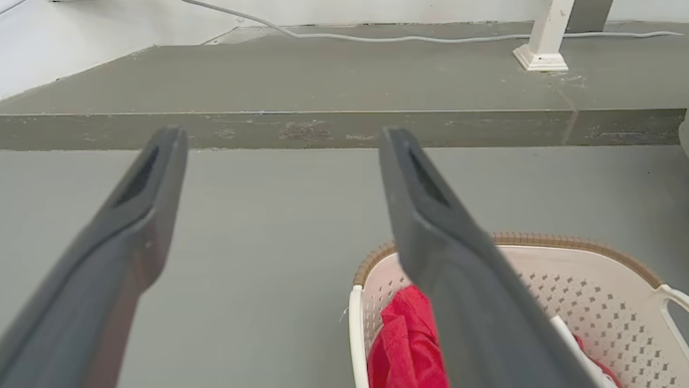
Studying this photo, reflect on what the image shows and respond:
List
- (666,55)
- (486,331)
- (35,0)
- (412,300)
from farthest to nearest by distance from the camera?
1. (666,55)
2. (35,0)
3. (412,300)
4. (486,331)

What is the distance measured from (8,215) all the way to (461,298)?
2.639ft

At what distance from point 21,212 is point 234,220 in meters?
0.336

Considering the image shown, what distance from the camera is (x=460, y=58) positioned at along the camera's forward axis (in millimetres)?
936

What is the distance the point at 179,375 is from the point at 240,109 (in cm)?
41.3

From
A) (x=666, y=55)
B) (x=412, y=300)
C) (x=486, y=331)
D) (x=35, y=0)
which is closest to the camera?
(x=486, y=331)

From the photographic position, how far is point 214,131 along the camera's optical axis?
31.22 inches

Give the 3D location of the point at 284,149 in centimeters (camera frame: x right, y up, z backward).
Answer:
(-10.2, 7.6, -82.5)

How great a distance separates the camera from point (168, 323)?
589 mm

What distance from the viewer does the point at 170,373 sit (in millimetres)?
550

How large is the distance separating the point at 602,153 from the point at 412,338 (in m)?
0.544

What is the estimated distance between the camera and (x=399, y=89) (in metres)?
0.849

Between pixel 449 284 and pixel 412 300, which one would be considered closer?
pixel 449 284

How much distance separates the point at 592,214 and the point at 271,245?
456 millimetres

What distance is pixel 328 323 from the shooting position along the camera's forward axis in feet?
1.999

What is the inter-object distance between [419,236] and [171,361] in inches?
21.52

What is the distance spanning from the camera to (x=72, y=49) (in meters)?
0.807

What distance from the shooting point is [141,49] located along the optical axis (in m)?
0.918

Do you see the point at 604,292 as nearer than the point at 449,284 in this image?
No

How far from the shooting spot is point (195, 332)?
1.920 feet

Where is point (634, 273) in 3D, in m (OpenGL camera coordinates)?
(0.269, -0.071, -0.510)

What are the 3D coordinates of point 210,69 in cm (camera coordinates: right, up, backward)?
(-25.4, 23.6, -87.9)

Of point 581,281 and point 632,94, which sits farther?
point 632,94
